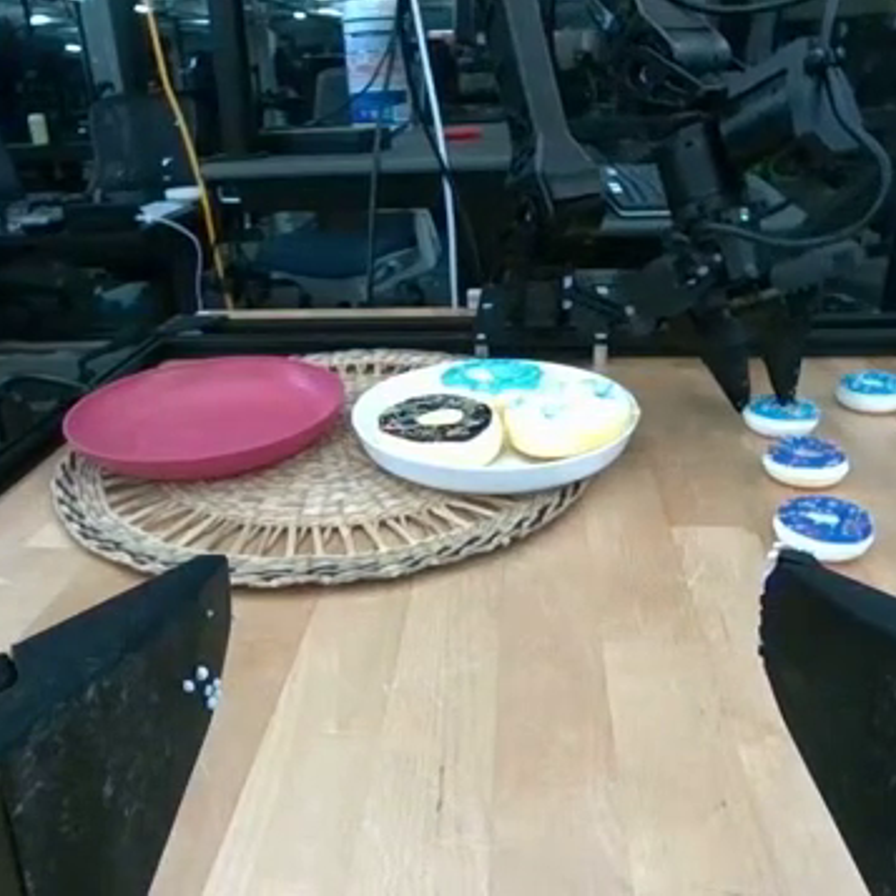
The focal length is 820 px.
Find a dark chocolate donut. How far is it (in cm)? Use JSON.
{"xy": [400, 420], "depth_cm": 53.3}
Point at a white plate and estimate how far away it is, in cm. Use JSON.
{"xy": [515, 473], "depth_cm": 47.7}
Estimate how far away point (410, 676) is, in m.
0.357
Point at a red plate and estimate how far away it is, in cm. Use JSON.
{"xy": [204, 417], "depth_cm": 61.2}
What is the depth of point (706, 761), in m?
0.306
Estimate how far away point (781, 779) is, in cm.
29.7
